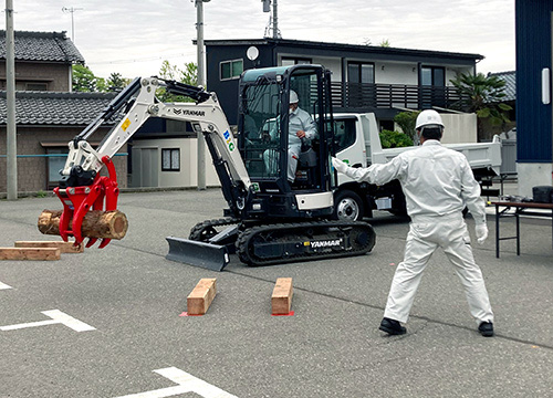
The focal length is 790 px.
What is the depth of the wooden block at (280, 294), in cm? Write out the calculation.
Edge pixels: (281, 277), (281, 315)
Actual span: about 40.1 cm
Span in the image = 315 - 277 = 38 px
Distance = focal length * actual span / span in the image = 790 * 40.1 / 38 = 833.7 cm
